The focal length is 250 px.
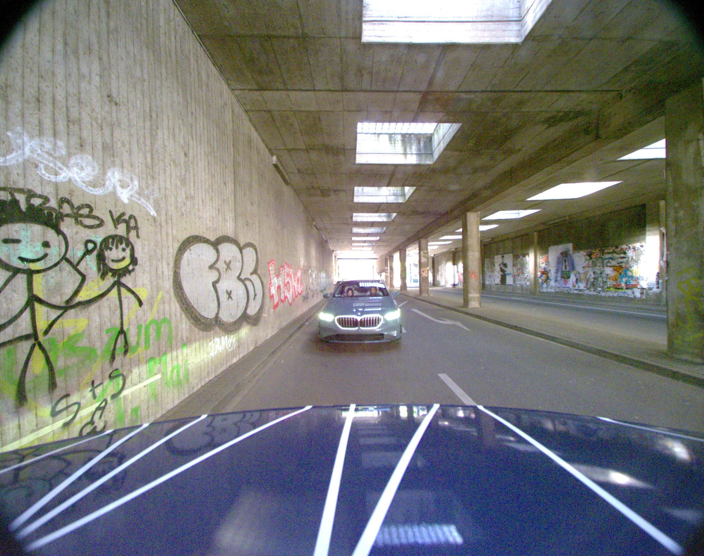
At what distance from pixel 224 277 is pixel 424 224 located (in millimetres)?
13384

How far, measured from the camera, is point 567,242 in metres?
15.2

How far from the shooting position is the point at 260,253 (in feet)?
19.3

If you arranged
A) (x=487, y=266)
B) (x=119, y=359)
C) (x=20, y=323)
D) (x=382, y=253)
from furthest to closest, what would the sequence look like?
(x=382, y=253) > (x=487, y=266) > (x=119, y=359) > (x=20, y=323)

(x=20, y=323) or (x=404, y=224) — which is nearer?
(x=20, y=323)

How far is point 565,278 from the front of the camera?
50.4 ft

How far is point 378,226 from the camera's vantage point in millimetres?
15487

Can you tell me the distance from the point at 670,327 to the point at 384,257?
3320cm

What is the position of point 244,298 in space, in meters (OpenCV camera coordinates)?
(-2.21, 0.37, 5.01)

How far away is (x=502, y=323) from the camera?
24.9ft

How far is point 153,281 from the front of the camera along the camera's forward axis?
2695mm

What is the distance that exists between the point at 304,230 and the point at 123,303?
975 centimetres

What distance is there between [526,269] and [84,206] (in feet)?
75.1

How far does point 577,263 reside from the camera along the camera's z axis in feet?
48.0

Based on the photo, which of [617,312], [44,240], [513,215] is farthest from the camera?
[513,215]

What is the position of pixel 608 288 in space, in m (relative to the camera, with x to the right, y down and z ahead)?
(13.25, 0.42, 12.84)

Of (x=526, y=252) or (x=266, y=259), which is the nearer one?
(x=266, y=259)

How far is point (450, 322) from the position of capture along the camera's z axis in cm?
874

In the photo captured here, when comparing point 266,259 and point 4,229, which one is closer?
point 4,229

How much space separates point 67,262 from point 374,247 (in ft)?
83.6

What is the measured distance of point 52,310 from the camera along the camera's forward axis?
1762mm

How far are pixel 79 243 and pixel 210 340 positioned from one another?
6.92ft

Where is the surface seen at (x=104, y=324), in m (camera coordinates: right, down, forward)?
(-2.15, 0.38, 2.14)
